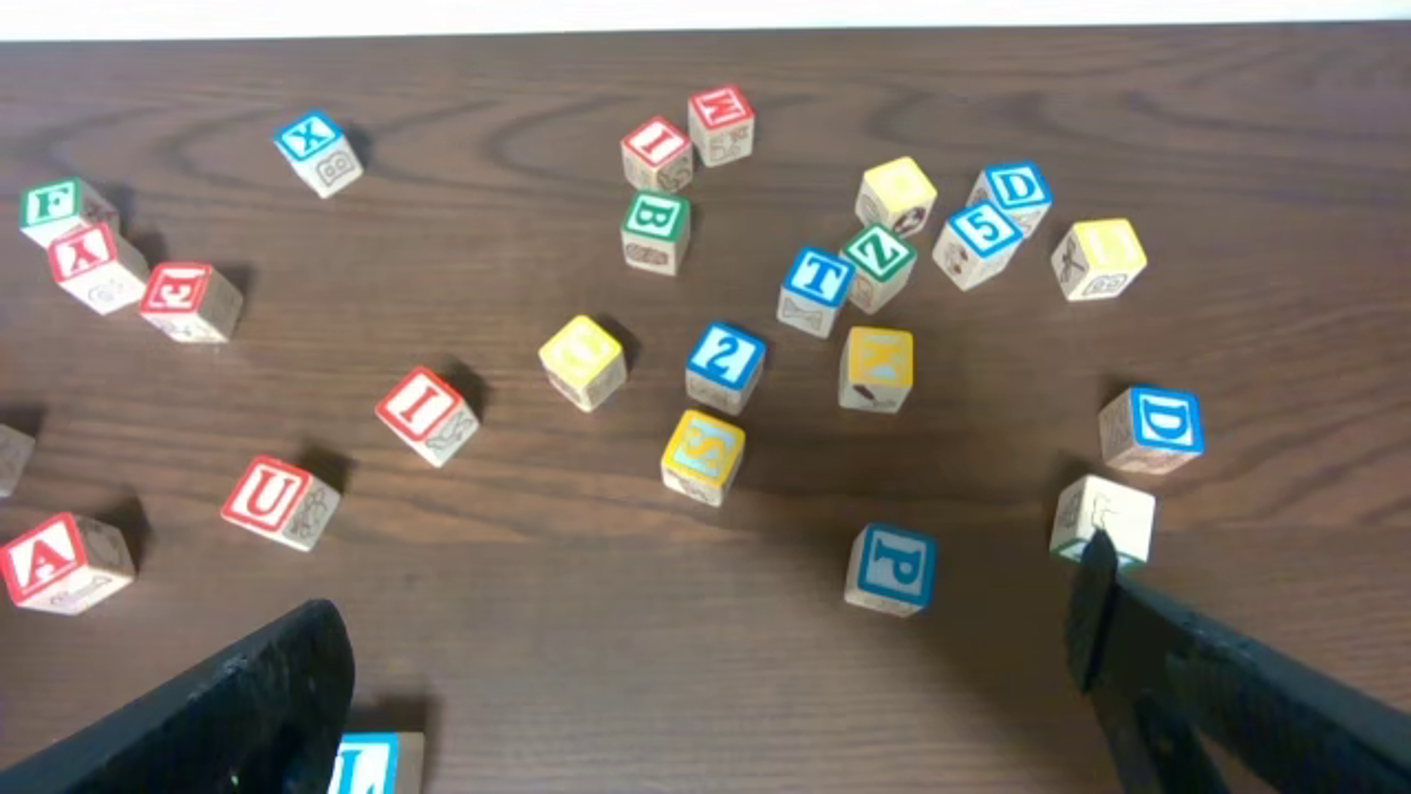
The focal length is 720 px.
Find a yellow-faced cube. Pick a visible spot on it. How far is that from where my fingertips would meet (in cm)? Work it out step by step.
Where the fingertips would meet: at (696, 656), depth ≈ 9.5 cm
Yellow-faced cube: at (1099, 256), depth ≈ 36.9 cm
Forward = object depth - fingertip depth = 36.9 - 9.5 = 27.4 cm
Right of the fingertips ≈ 20.8 cm
Down from the fingertips ≈ -10.6 cm
Distance = √(forward² + right² + down²) = √(27.4² + 20.8² + (-10.6)²) = 36.0 cm
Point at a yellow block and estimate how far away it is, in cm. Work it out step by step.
Pixel: (580, 351)
Edge pixels: (558, 374), (603, 329)
Size in pixels = √((603 - 558)² + (374 - 329)²) = 64 px
Real size ≈ 3.1 cm
Distance = focal length · real size / size in pixels = 720 · 3.1 / 64 = 34.9 cm
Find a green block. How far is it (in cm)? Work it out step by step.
Pixel: (658, 210)
Edge pixels: (628, 208), (684, 222)
Size in pixels = √((684 - 628)² + (222 - 208)²) = 58 px
Real size ≈ 3.1 cm
Distance = focal length · real size / size in pixels = 720 · 3.1 / 58 = 38.5 cm
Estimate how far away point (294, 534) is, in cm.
31.6
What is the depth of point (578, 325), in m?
0.349
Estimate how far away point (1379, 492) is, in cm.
34.4
